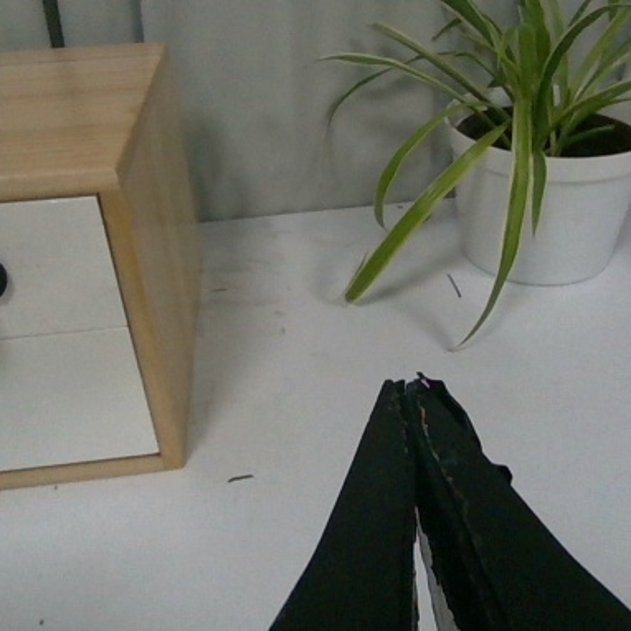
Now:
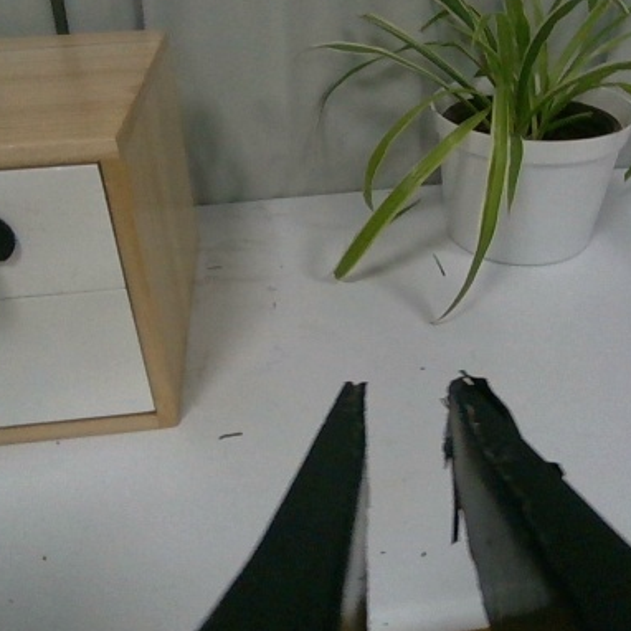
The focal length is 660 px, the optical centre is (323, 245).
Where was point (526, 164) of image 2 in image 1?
[549, 182]
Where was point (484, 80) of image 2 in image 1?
[499, 90]
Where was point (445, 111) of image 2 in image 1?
[459, 124]
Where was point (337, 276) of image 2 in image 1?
[349, 299]
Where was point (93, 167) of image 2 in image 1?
[91, 199]
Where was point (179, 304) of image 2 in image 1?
[183, 335]
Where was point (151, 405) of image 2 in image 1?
[155, 447]
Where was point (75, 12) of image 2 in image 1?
[70, 22]
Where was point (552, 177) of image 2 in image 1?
[575, 194]
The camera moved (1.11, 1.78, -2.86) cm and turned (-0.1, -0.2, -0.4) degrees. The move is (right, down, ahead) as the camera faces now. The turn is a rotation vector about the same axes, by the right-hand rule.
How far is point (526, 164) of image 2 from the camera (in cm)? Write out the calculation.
Same point in image 1: (549, 182)
Lens distortion: small
With the camera's turn undone = (549, 182) rotated by (0.1, 0.2, 0.4) degrees = (552, 182)
Parallax in x = 552 − 526 = 26 px
Pixels from centre = 552 − 323 = 229 px
Depth = (focal length × move right − pixels from centre × move ahead) ÷ parallax = (660 × 1.11 − 229 × (-2.86)) ÷ 26 = (732.6 − (-654.94)) ÷ 26 = 1387.54 ÷ 26 = 53.4 cm
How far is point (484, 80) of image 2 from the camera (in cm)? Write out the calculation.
Same point in image 1: (499, 90)
Lens distortion: small
With the camera's turn undone = (499, 90) rotated by (0.1, 0.2, 0.4) degrees = (503, 90)
Parallax in x = 503 − 484 = 19 px
Pixels from centre = 503 − 323 = 180 px
Depth = (focal length × move right − pixels from centre × move ahead) ÷ parallax = (660 × 1.11 − 180 × (-2.86)) ÷ 19 = (732.6 − (-514.8)) ÷ 19 = 1247.4 ÷ 19 = 65.7 cm
